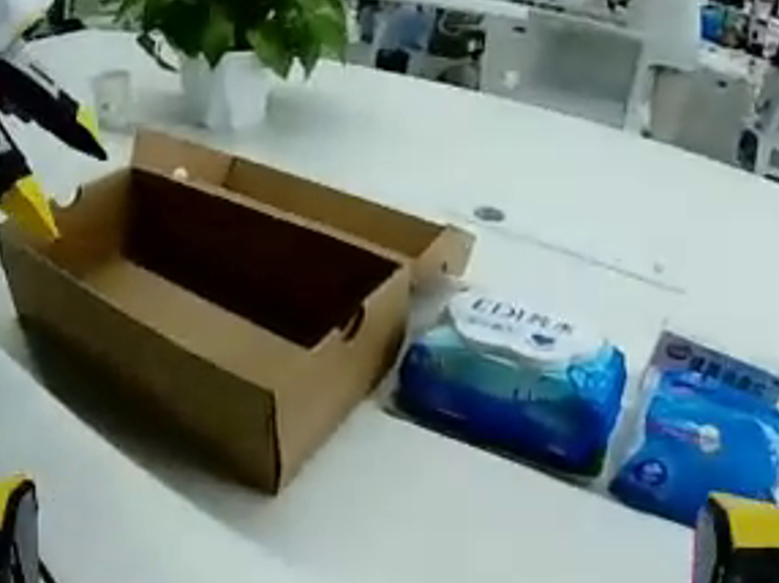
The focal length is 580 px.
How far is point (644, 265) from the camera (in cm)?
60.0
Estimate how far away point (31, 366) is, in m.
0.377
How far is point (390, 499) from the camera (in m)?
0.319
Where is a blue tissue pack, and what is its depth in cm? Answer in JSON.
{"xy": [505, 374], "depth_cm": 34.9}
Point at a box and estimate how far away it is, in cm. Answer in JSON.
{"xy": [238, 290], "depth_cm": 47.5}
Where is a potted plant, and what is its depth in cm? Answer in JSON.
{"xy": [243, 12], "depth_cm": 76.2}
